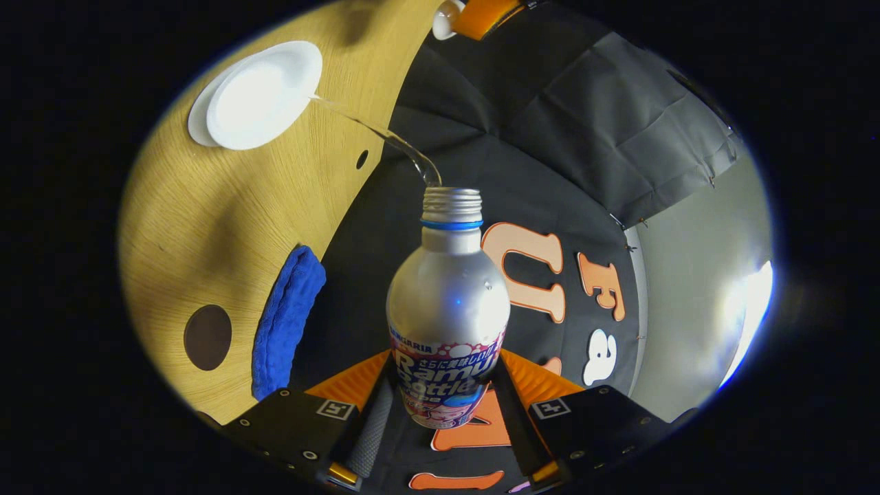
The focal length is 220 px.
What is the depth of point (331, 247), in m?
0.462
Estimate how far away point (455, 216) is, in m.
0.088
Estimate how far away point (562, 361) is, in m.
0.467
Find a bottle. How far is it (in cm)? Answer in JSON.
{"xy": [447, 306], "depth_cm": 8.4}
